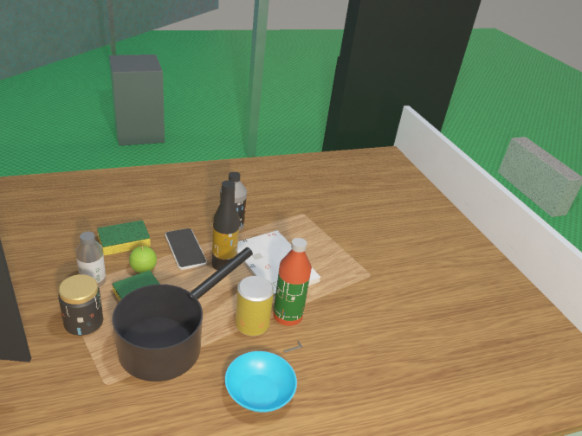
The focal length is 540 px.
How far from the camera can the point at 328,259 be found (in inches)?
53.34

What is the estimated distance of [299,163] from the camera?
1.737 metres

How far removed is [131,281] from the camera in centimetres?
117.4

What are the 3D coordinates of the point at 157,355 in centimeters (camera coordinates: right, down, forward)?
(-24.2, 24.8, 95.5)

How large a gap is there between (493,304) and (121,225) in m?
0.921

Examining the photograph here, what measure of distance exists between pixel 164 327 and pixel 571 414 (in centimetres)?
81.9

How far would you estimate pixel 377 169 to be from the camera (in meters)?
1.757

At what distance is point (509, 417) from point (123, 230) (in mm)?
938

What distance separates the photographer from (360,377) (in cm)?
107.2

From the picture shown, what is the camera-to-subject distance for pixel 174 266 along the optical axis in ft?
4.155

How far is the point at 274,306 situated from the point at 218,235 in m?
0.205

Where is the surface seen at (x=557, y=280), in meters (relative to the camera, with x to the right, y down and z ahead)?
(0.630, 0.149, 1.302)

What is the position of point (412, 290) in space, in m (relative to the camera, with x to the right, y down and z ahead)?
(0.291, 0.174, 1.301)

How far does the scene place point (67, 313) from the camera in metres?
1.027

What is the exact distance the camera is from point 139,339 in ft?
3.521

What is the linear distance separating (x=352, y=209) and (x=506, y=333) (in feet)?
1.743

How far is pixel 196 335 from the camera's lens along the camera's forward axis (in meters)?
0.997

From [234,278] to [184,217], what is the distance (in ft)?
0.894
